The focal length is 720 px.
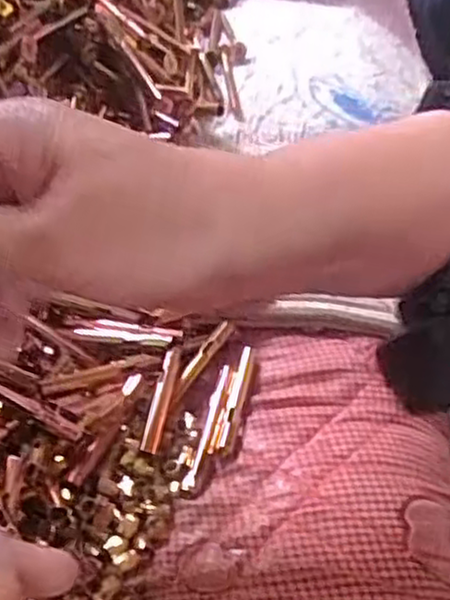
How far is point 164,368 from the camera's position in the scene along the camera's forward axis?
319 millimetres

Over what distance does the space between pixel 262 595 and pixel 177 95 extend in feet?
1.01

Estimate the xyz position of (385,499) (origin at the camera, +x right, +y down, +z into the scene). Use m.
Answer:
(0.063, 0.078, 0.280)

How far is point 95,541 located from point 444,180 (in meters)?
0.18

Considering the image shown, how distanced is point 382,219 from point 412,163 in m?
0.02

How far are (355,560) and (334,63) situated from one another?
0.37m

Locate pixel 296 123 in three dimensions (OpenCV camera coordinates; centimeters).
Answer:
(4.3, -10.6, 47.1)

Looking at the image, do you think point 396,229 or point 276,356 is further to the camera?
point 276,356

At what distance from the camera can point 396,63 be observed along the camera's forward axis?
0.59 m

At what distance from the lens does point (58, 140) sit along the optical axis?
0.21 m

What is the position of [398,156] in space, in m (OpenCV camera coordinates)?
(0.052, -0.043, 0.234)

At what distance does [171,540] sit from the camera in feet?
0.90

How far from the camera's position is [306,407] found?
31.9 cm

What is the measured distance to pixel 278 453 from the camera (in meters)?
0.30

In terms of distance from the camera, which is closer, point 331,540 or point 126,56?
point 331,540

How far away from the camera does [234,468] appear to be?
297 millimetres

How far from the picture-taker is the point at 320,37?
1.802ft

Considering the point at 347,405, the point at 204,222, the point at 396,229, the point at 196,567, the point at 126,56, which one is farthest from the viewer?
the point at 126,56

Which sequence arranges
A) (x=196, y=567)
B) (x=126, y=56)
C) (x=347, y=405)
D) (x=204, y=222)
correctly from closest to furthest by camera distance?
1. (x=204, y=222)
2. (x=196, y=567)
3. (x=347, y=405)
4. (x=126, y=56)

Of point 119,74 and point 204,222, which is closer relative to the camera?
point 204,222

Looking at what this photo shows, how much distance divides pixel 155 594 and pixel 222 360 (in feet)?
0.40

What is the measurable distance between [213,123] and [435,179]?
10.09 inches

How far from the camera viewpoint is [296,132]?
46.7 cm
